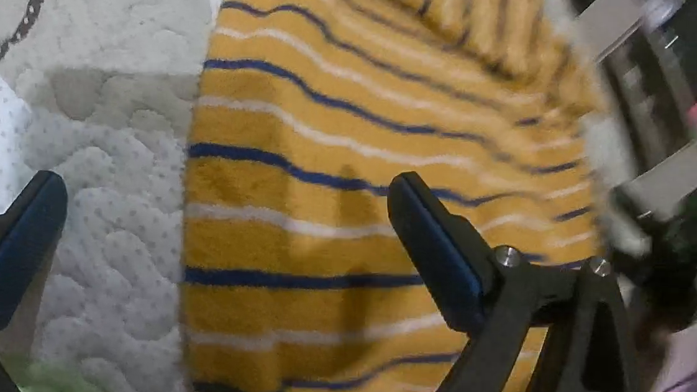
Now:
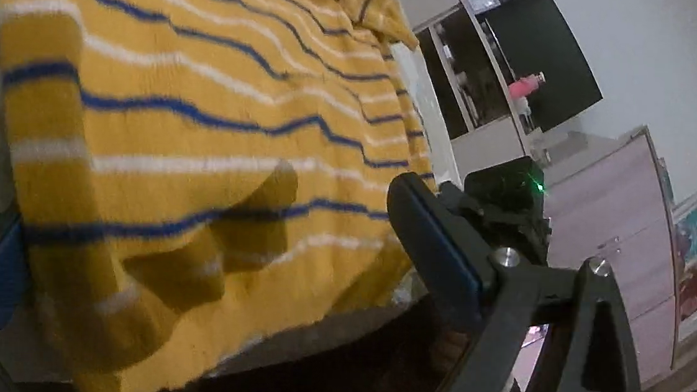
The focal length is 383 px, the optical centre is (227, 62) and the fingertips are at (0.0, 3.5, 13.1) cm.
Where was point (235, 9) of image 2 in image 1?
[431, 140]
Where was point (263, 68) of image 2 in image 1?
[457, 202]
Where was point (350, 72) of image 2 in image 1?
[541, 165]
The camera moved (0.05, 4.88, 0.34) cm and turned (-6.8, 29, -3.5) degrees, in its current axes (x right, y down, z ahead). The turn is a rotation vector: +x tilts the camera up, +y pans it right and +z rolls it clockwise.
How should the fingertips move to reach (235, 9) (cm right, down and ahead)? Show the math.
In image 1: (431, 140)
Lens distortion: too large to triangulate
Estimated depth ≈ 20.2 cm
Right of the camera = (x - centre x) * depth / focal length = (235 - 227) * 20.2 / 383 = 0.4 cm
Down from the camera = (y - centre y) * depth / focal length = (9 - 62) * 20.2 / 383 = -2.8 cm
From the fingertips = (right, down, depth) - fingertips = (0.4, -2.8, 20.2) - (0.0, 3.5, 13.1) = (0.4, -6.3, 7.1) cm
Is that point where the fingertips would close? no
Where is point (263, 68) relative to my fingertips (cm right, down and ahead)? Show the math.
In image 1: (457, 202)
Lens distortion: too large to triangulate
Estimated depth ≈ 18.6 cm
Right of the camera = (x - centre x) * depth / focal length = (263 - 227) * 18.6 / 383 = 1.7 cm
Down from the camera = (y - centre y) * depth / focal length = (68 - 62) * 18.6 / 383 = 0.3 cm
From the fingertips = (right, down, depth) - fingertips = (1.7, 0.3, 18.6) - (0.0, 3.5, 13.1) = (1.7, -3.2, 5.5) cm
Is that point where the fingertips would close? no
